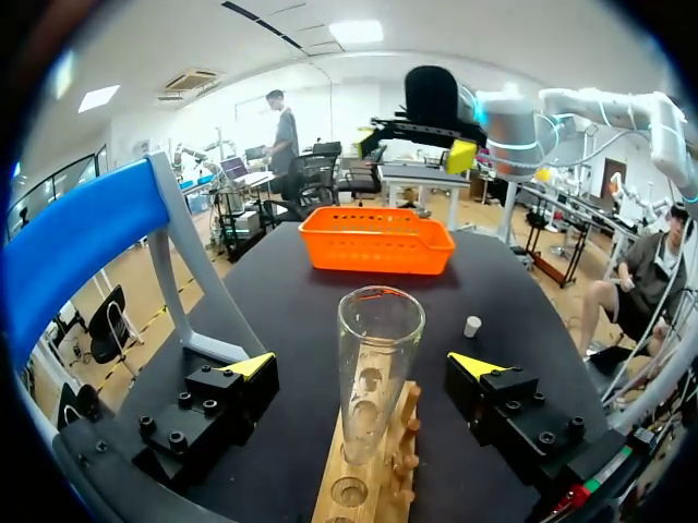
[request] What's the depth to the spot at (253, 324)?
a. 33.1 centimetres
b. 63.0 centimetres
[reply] a.
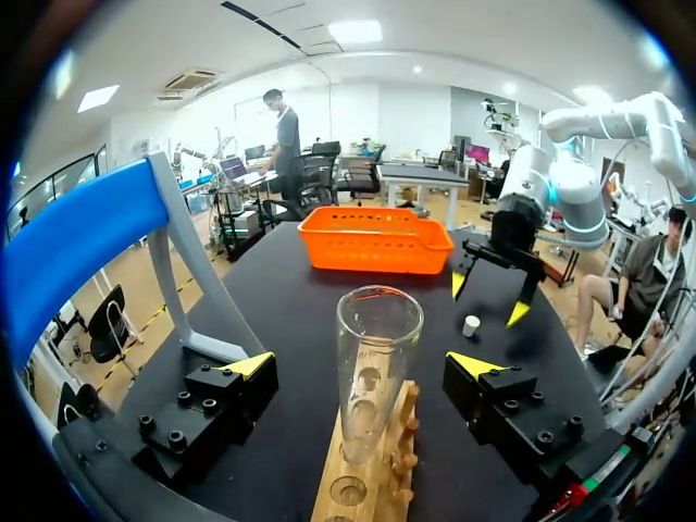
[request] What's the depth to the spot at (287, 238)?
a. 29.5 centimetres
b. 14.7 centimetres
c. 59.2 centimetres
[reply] c.
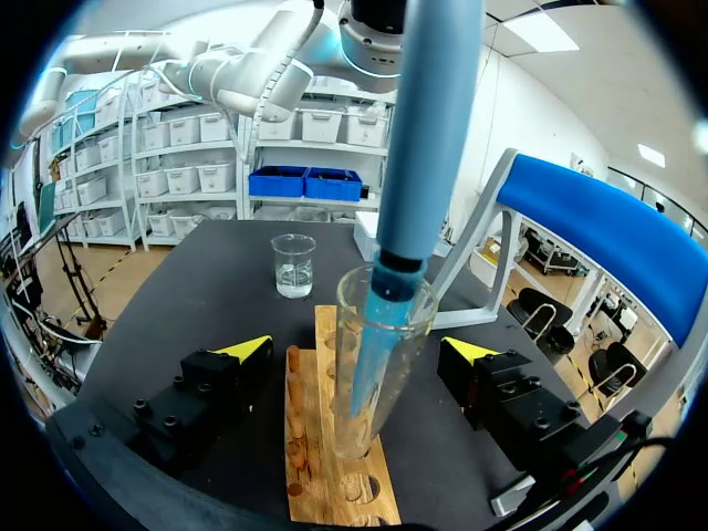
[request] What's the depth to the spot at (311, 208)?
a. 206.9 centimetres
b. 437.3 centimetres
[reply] a.
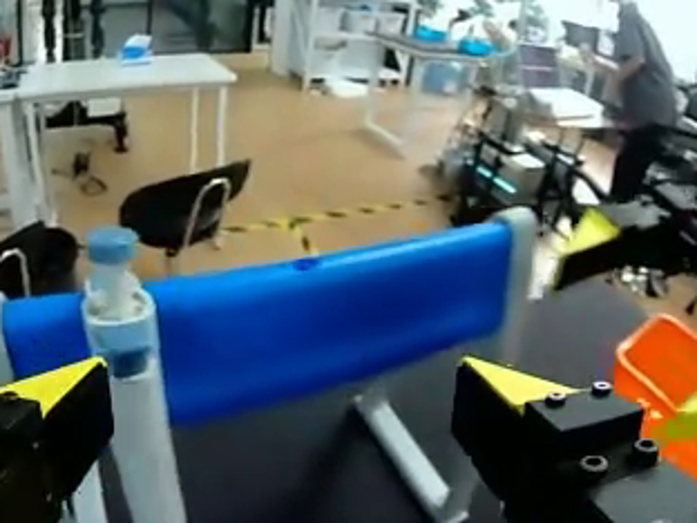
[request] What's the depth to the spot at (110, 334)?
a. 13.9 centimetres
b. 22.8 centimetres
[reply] a.
